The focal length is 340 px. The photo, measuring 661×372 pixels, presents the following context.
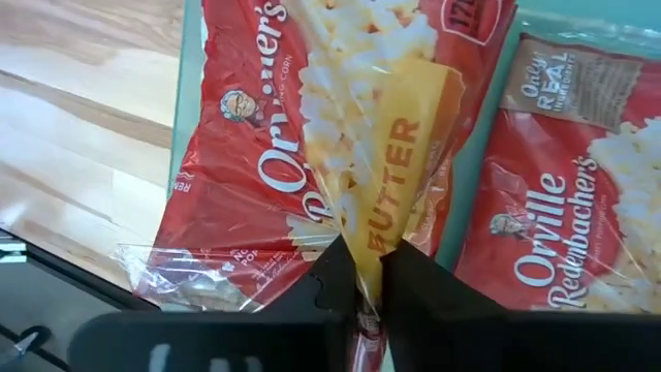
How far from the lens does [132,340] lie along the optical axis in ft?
0.112

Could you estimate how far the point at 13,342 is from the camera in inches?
67.59

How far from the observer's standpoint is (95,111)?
0.233 m

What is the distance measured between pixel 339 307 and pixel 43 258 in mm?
344

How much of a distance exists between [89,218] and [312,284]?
0.267m

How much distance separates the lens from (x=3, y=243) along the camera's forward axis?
0.289 meters

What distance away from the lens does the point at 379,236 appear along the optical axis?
9.1 cm

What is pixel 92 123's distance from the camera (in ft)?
0.776

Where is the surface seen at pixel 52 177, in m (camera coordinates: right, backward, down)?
(-0.223, -0.263, -0.008)

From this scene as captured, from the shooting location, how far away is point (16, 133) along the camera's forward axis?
0.264 meters

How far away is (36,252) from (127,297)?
10.4 cm

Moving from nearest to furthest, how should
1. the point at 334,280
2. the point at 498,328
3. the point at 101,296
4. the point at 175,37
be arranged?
the point at 498,328
the point at 334,280
the point at 175,37
the point at 101,296

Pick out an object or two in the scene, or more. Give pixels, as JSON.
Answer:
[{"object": "popcorn bag", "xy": [341, 155]}]

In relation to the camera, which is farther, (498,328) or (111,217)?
(111,217)

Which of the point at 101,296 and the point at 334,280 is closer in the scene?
the point at 334,280

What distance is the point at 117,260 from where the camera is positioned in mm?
260

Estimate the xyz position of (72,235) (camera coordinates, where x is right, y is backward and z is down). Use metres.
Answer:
(-0.212, -0.270, 0.039)

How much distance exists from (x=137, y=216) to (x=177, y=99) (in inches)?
3.75
